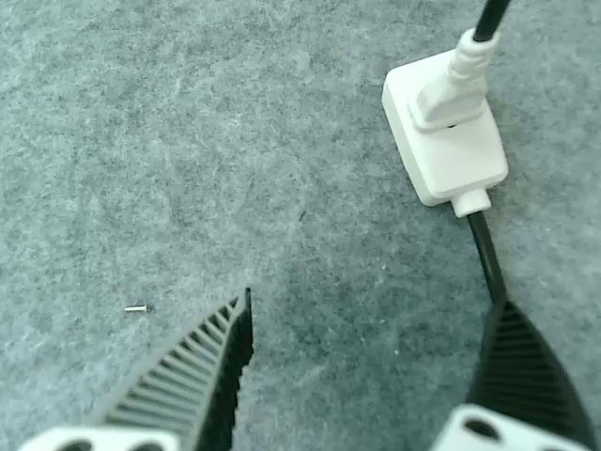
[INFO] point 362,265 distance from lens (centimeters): 15.2
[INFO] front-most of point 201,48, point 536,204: point 536,204
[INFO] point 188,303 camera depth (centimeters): 15.5
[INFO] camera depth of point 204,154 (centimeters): 16.9
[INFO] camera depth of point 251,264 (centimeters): 15.7
